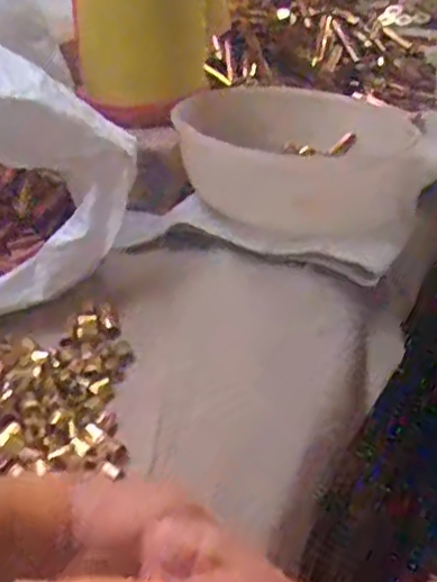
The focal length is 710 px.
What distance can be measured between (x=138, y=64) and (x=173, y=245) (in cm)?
12.6

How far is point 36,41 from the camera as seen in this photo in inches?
16.82

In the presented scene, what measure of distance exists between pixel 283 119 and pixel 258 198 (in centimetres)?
13.4

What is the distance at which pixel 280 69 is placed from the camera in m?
0.61

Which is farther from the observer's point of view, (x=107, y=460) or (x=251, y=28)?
(x=251, y=28)

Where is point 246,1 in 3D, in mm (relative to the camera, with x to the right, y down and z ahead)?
(23, -237, 567)

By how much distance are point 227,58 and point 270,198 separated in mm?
187

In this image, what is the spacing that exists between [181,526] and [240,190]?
26.6 centimetres

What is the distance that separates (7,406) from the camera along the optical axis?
344mm

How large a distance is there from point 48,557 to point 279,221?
27.3 centimetres

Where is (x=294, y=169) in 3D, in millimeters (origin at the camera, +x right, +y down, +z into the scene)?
(45, -71, 411)

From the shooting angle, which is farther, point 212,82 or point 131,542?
point 212,82

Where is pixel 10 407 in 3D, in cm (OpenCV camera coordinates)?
(-9.9, 5.5, 34.3)

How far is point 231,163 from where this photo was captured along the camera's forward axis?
423mm

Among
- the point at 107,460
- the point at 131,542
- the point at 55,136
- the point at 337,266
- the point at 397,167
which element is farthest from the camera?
the point at 397,167

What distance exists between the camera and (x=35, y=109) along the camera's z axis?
0.35 metres

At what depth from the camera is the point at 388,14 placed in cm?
75.5

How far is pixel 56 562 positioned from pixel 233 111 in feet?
1.34

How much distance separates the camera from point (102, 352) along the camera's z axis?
1.245ft

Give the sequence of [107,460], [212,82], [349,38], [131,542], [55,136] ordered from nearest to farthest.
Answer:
1. [131,542]
2. [107,460]
3. [55,136]
4. [212,82]
5. [349,38]

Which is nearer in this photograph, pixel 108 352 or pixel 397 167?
pixel 108 352

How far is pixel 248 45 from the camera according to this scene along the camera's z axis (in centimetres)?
56.4

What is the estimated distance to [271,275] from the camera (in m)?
0.42
